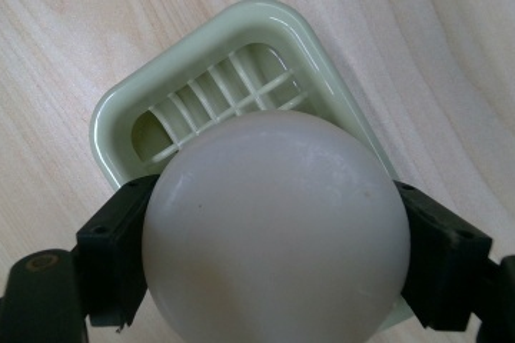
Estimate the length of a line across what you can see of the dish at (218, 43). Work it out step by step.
Real size ≈ 8.0 cm
Edge pixels: (102, 97), (346, 89)
Size in the image = √((346 − 102)² + (97 − 89)²) = 244 px
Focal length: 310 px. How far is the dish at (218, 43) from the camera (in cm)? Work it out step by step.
Distance = focal length × real size / size in the image = 310 × 8.0 / 244 = 10.2 cm
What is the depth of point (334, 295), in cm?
7.2
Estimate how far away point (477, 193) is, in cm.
13.1
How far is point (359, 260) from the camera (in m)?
0.071
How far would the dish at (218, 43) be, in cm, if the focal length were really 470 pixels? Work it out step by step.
Distance = focal length × real size / size in the image = 470 × 8.0 / 244 = 15.4 cm
